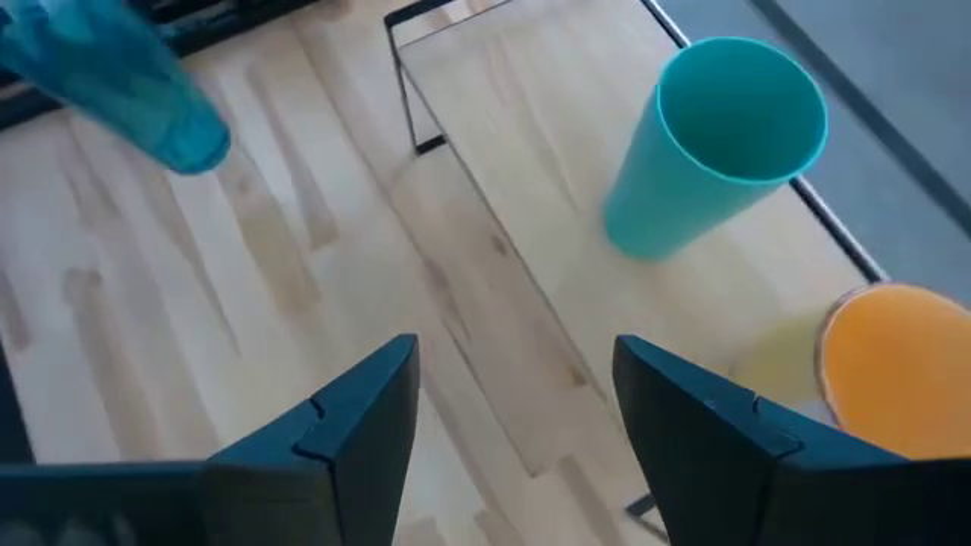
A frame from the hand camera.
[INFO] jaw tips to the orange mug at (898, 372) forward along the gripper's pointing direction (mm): 87
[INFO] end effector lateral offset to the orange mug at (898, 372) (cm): right by 16.9
